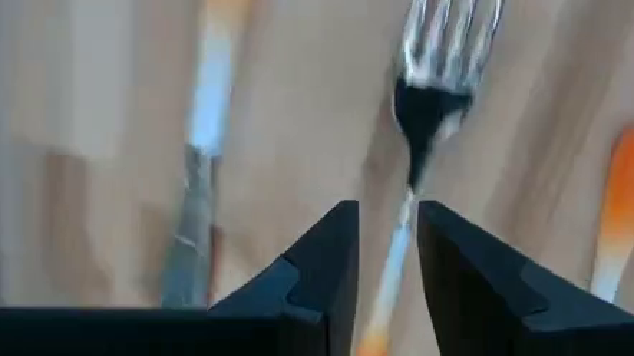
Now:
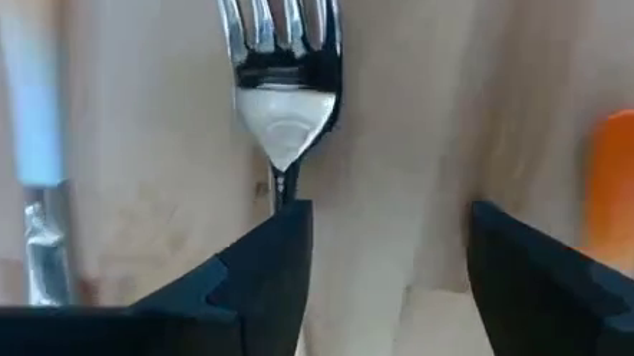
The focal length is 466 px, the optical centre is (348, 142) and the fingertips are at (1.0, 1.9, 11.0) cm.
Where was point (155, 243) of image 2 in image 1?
[278, 202]
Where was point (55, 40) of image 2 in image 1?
[239, 39]
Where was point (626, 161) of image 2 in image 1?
out of view
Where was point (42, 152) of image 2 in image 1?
[207, 124]
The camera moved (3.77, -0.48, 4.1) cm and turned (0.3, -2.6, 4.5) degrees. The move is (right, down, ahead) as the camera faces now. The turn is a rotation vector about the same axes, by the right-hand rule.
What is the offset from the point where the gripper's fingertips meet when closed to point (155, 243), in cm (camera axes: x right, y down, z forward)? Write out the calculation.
Same point in image 1: (278, 202)
Lens distortion: small
Corrected for the turn = (278, 202) rotated by (-0.3, 2.6, -4.5) degrees = (304, 209)
Parallax in x = 304 - 155 = 149 px
Pixels from centre = 304 - 348 = -44 px
Depth = (focal length * move right - pixels from centre * move ahead) / parallax = (466 * 3.77 - (-44) * 4.1) / 149 = (1756.82 - (-180.4)) / 149 = 1937.22 / 149 = 13.0 cm
Right of the camera = (x - centre x) * depth / focal length = (155 - 348) * 13.0 / 466 = -5.4 cm
Down from the camera = (y - centre y) * depth / focal length = (243 - 142) * 13.0 / 466 = 2.8 cm
Offset = (right, down, depth) - fingertips = (-5.4, 2.8, 13.0) - (1.0, 1.9, 11.0) = (-6.4, 0.9, 2.0) cm
Would the fingertips close on that exact spot? no
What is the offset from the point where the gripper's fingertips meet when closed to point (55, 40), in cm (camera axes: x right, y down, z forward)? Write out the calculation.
Same point in image 1: (239, 39)
Lens distortion: small
Corrected for the turn = (239, 39) rotated by (-0.3, 2.6, -4.5) degrees = (254, 50)
Parallax in x = 254 - 55 = 199 px
Pixels from centre = 254 - 348 = -94 px
Depth = (focal length * move right - pixels from centre * move ahead) / parallax = (466 * 3.77 - (-94) * 4.1) / 199 = (1756.82 - (-385.4)) / 199 = 2142.22 / 199 = 10.8 cm
Right of the camera = (x - centre x) * depth / focal length = (55 - 348) * 10.8 / 466 = -6.8 cm
Down from the camera = (y - centre y) * depth / focal length = (40 - 142) * 10.8 / 466 = -2.4 cm
Offset = (right, down, depth) - fingertips = (-6.8, -2.4, 10.8) - (1.0, 1.9, 11.0) = (-7.8, -4.3, -0.2) cm
Would the fingertips close on that exact spot? no
